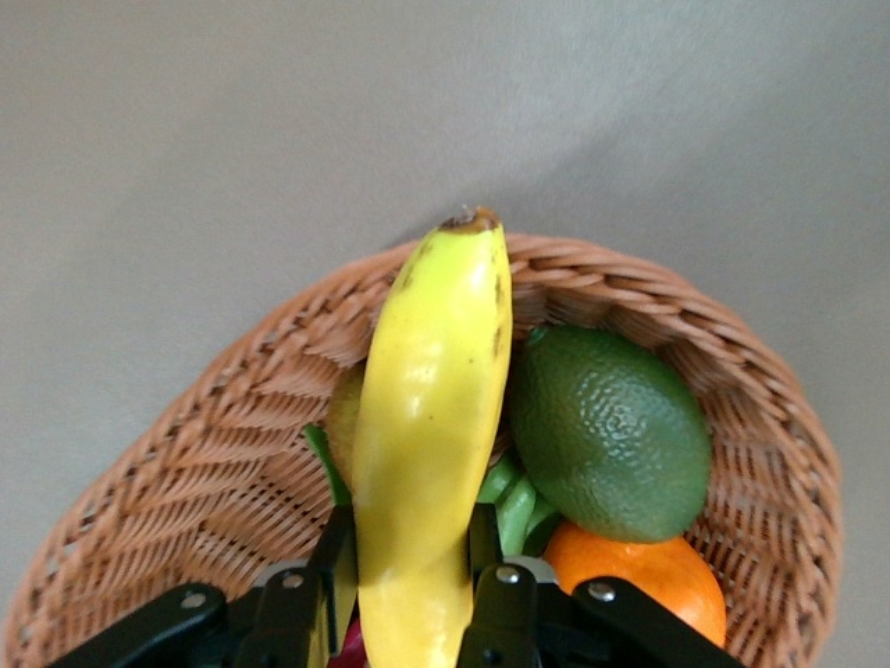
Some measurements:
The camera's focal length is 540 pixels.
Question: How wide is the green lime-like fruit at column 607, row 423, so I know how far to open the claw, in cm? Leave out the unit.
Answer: 6.8

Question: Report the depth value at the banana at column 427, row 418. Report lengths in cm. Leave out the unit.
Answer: 12.8

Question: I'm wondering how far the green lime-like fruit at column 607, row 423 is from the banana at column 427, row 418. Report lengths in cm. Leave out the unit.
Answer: 7.0

